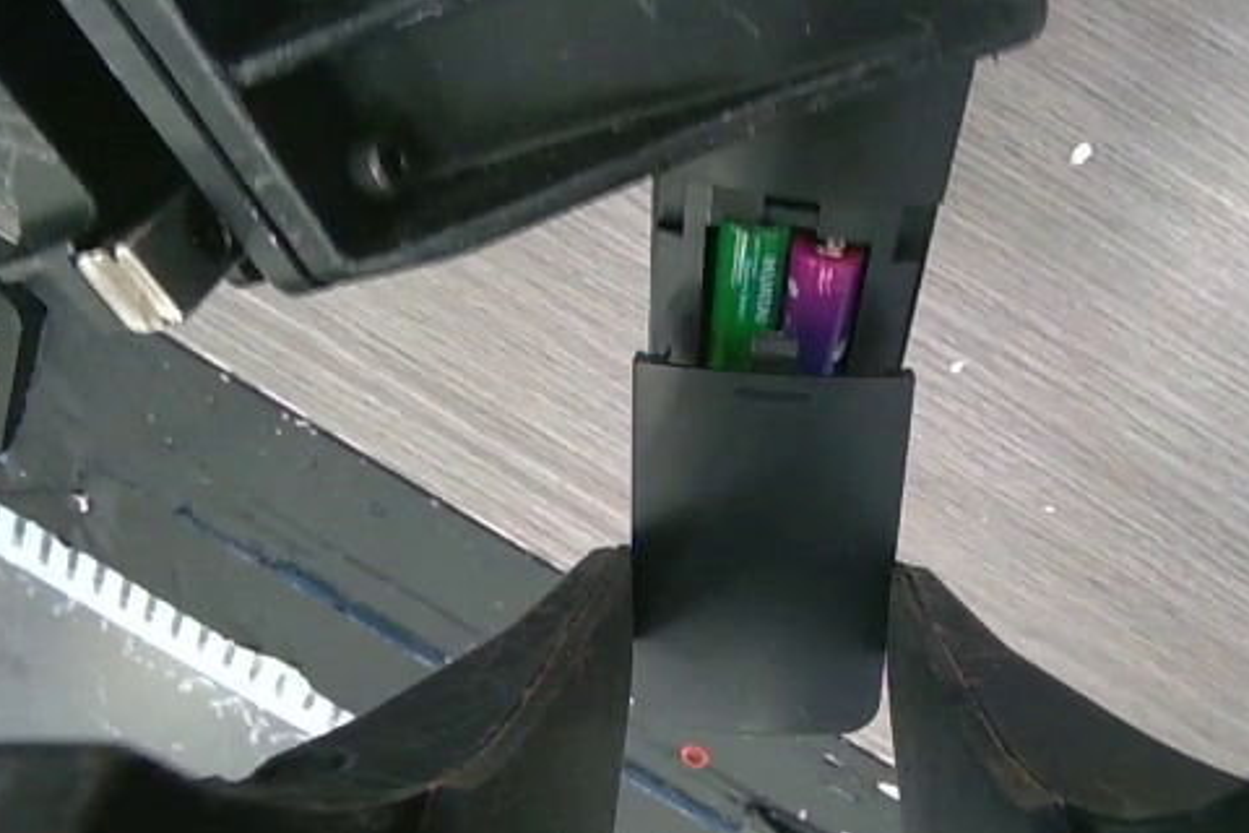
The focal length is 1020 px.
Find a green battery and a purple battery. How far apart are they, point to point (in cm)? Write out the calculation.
Green battery: pixel (750, 274), depth: about 13.3 cm
Purple battery: pixel (823, 272), depth: about 13.2 cm
Difference in the image plane: about 0.9 cm
Depth difference = 13.3 - 13.2 = 0.1 cm
Distance = sqrt(difference in the image plane^2 + depth difference^2) = sqrt(0.9^2 + 0.1^2) = 0.9 cm
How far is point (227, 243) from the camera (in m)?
0.107
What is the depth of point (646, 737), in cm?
35.1
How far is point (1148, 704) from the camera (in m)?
0.306
